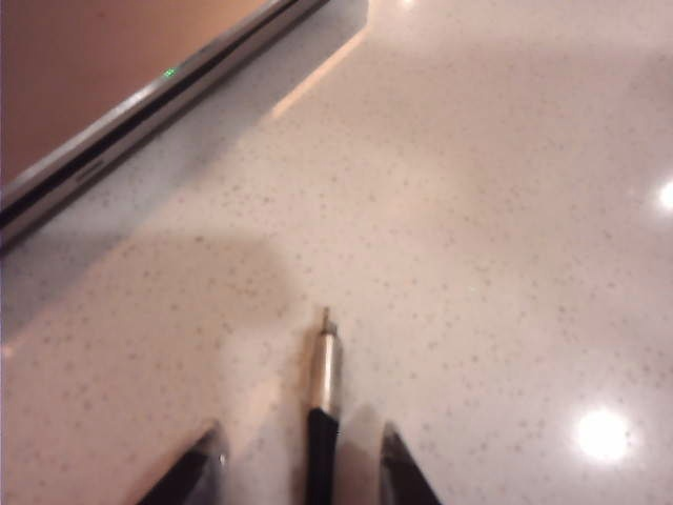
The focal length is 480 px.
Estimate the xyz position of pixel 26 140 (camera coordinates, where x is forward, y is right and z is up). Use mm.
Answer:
(122, -81, 29)

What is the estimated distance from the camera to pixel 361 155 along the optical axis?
0.527 ft

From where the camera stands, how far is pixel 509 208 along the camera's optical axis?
6.09 inches

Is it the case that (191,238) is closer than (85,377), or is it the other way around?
(85,377)

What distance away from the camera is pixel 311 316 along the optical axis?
128mm

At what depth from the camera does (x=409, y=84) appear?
18.3cm

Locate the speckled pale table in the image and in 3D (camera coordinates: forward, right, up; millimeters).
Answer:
(505, 233), at (149, 50, 6)

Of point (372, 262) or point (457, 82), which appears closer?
point (372, 262)

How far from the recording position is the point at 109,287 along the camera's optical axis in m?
0.126

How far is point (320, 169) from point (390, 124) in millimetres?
34

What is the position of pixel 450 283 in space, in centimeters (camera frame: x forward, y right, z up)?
(13.7, 3.0, -0.9)

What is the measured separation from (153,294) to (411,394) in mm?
72

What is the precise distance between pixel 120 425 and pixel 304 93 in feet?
0.402

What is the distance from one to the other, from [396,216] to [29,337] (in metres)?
0.103

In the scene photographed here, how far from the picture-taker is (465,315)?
13.3 cm

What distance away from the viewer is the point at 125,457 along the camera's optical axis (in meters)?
0.105

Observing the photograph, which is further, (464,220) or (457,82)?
(457,82)

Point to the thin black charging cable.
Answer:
(321, 447)

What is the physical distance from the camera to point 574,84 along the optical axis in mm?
193
